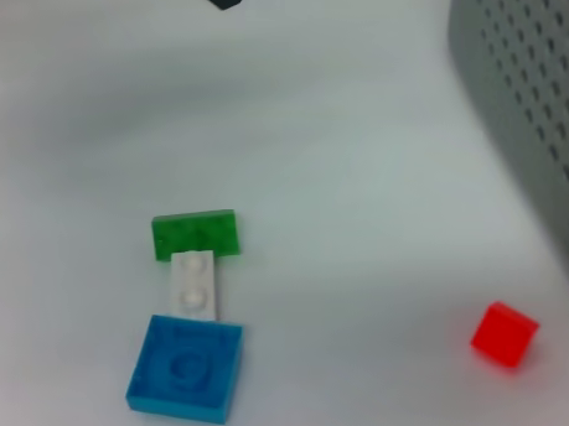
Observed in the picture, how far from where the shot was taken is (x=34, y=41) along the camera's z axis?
38.2cm

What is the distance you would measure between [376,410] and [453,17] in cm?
18.3

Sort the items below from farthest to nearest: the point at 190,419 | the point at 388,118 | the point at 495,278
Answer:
the point at 388,118
the point at 495,278
the point at 190,419

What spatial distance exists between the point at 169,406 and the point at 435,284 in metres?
0.106

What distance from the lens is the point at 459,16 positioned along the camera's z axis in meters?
0.330

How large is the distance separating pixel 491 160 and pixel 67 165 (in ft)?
0.588

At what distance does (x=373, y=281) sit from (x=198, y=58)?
15.6 centimetres

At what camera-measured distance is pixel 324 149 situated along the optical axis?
32.4 cm

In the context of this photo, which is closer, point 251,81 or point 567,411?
point 567,411

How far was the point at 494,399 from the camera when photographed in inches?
9.70

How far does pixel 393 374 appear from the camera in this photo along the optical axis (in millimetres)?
252

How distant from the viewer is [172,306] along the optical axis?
26.6cm

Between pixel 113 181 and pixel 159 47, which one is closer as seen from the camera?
pixel 113 181

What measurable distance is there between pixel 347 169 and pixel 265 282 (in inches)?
2.65

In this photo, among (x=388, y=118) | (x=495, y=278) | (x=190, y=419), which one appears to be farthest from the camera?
(x=388, y=118)

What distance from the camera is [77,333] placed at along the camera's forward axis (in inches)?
10.39

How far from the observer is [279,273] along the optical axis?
0.280m

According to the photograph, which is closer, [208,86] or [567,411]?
[567,411]

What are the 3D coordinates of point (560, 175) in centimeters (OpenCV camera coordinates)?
(9.5, -1.3, 26.4)

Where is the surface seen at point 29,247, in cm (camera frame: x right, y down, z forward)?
(-10.0, 1.3, 29.1)

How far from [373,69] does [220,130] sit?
0.082m

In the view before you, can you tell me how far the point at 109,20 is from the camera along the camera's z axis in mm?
393

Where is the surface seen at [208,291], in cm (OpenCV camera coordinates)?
(-2.7, 2.8, 27.0)
